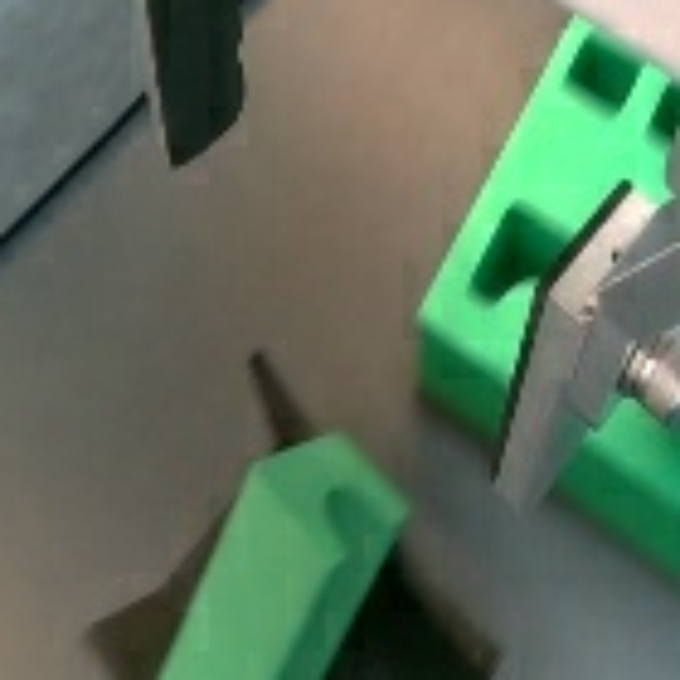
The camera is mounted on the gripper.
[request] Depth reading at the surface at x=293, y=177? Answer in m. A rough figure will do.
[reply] 0.40
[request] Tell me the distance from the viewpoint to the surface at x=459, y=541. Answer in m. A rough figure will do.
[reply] 0.33
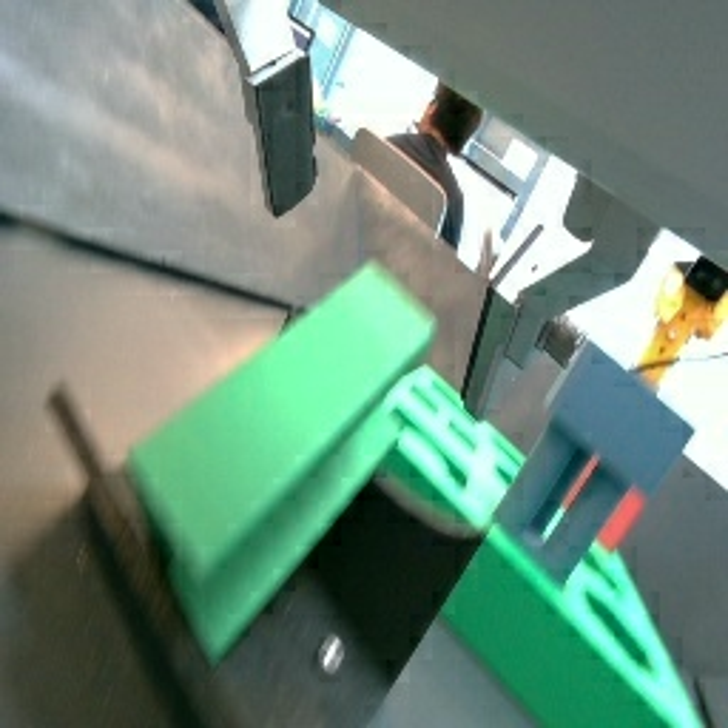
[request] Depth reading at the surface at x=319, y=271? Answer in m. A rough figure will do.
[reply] 0.57
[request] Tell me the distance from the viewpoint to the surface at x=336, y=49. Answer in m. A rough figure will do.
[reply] 2.37
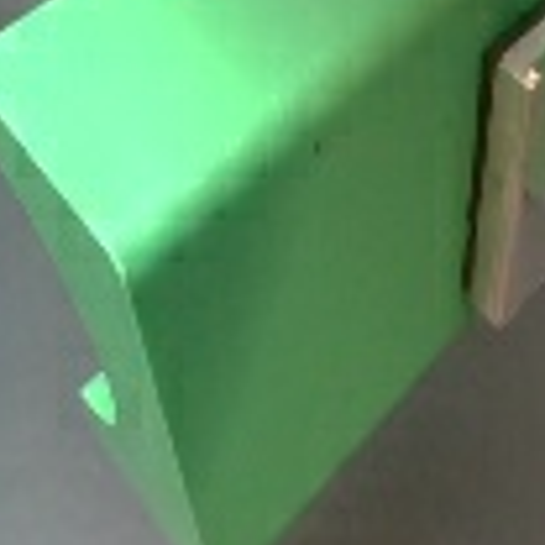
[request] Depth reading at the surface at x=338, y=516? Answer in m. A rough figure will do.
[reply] 0.19
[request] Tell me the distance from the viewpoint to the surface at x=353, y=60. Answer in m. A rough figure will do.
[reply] 0.10
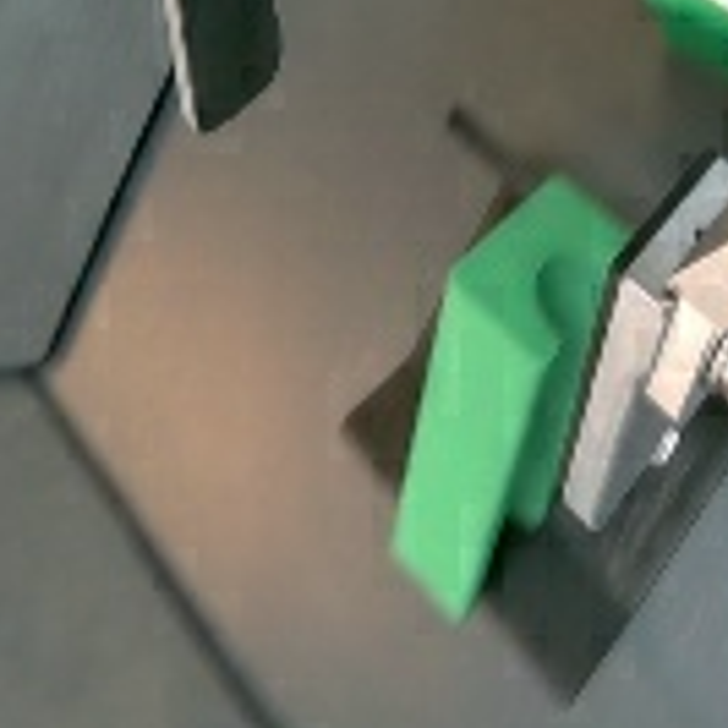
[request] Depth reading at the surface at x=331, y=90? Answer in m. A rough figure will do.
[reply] 0.39
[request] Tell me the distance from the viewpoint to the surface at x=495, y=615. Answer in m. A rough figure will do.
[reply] 0.32
